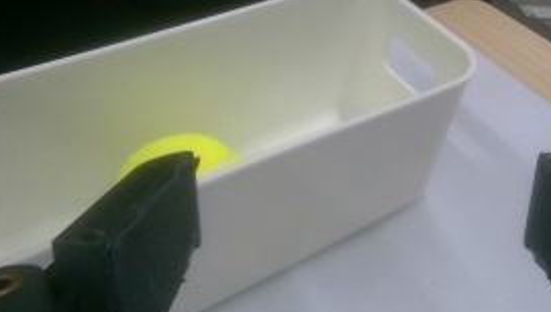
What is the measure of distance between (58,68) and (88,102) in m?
0.02

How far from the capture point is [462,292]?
214 millimetres

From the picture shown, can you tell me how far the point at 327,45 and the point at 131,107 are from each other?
4.51 inches

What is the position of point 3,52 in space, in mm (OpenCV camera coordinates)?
(-617, -239, 1076)

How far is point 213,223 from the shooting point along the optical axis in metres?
0.17

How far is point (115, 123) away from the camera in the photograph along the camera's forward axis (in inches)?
8.93

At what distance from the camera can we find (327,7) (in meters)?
0.24

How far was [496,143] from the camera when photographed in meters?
0.28

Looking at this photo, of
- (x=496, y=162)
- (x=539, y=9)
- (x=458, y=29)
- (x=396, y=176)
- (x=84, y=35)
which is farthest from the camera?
(x=539, y=9)

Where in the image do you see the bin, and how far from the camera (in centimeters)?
(280, 178), 16.9 centimeters

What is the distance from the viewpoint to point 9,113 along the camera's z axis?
20.2 centimetres

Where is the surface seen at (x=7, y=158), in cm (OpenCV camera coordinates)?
(-12.0, 0.1, 21.3)

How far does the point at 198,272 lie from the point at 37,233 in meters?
0.10

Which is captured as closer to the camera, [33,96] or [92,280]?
[92,280]

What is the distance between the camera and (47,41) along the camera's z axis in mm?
1097

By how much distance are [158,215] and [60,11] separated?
45.10 inches

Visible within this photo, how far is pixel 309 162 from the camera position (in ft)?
0.56

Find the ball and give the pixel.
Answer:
(182,143)
